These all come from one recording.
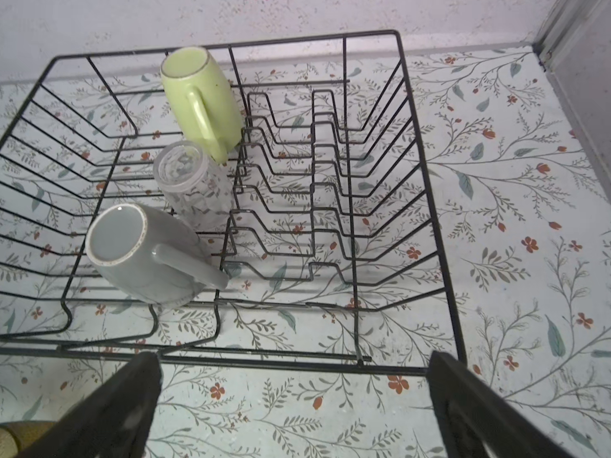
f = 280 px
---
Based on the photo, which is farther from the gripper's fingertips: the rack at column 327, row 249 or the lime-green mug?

The lime-green mug.

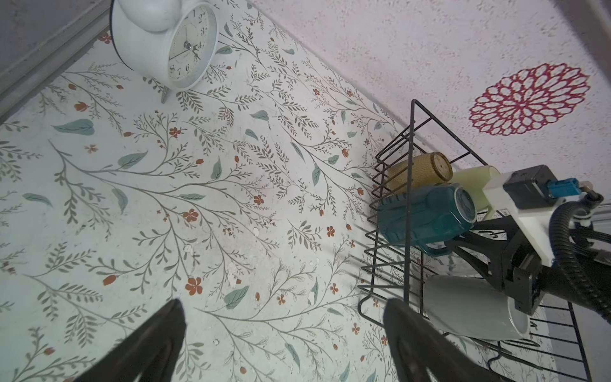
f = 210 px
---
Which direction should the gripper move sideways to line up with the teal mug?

Right.

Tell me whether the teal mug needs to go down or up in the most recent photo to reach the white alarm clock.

Up.

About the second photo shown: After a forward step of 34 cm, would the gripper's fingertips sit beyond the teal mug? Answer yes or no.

Yes.

